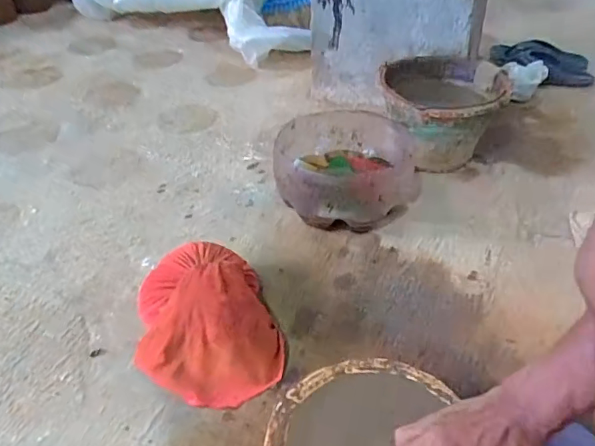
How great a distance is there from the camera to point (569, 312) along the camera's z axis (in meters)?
0.702

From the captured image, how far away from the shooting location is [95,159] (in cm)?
102.5

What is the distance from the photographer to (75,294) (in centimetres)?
74.9

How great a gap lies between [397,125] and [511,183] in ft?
0.805

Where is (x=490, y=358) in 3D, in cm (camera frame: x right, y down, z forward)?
(25.7, 18.0, 65.9)

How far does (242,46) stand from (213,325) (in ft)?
3.148

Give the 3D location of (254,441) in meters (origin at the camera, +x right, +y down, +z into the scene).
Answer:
(-0.049, 0.250, 0.565)

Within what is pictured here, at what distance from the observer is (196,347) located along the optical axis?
1.998ft

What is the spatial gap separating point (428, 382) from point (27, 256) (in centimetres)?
66.0

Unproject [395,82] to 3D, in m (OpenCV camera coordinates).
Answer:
(0.212, -0.304, 1.072)

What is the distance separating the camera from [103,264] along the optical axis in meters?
0.796

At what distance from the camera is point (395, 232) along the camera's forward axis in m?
0.843

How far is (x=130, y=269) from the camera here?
0.783 metres

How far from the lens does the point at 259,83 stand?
1308 mm

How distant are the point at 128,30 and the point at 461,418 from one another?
1627mm

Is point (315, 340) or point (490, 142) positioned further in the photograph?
point (490, 142)

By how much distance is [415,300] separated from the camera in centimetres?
73.6

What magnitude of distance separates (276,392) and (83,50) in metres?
1.359

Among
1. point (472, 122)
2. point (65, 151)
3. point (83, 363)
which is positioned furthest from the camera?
point (65, 151)

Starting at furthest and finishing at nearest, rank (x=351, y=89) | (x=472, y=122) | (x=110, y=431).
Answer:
(x=351, y=89) > (x=472, y=122) > (x=110, y=431)

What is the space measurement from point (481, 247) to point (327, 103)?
0.590 metres

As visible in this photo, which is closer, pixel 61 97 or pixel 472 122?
pixel 472 122

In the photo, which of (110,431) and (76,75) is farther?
(76,75)
